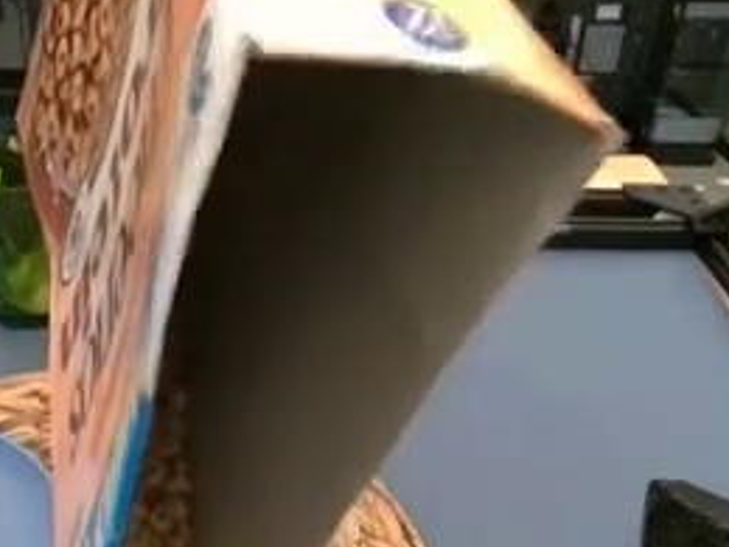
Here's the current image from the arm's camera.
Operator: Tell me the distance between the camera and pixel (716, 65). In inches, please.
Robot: 116
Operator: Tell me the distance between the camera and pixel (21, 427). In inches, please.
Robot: 20
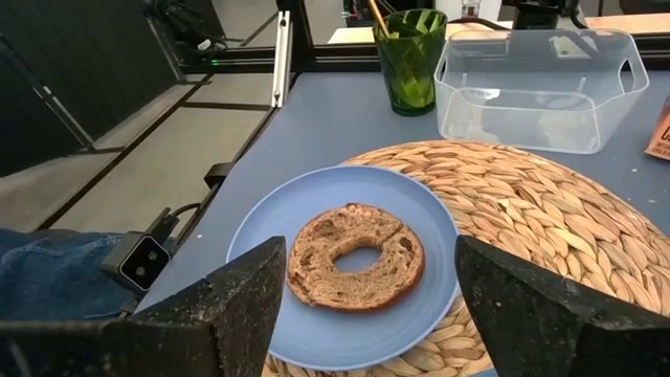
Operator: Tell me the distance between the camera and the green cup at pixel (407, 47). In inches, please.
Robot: 16
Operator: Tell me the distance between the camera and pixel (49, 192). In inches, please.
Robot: 74
